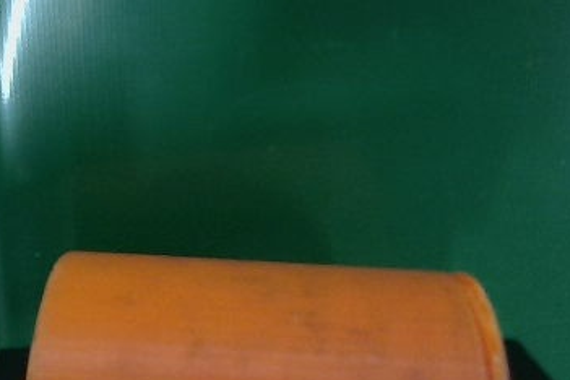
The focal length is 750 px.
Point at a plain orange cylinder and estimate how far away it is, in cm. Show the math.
Position in the image: (179, 367)
Endpoints: (28, 367), (505, 367)
Apparent size = 505 - 28 = 477 px
Actual size ≈ 8.3 cm
Distance from the camera = focal length · actual size / apparent size = 750 · 8.3 / 477 = 13.1 cm
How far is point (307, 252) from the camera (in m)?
0.176
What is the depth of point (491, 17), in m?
0.166
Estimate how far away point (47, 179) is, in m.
0.165
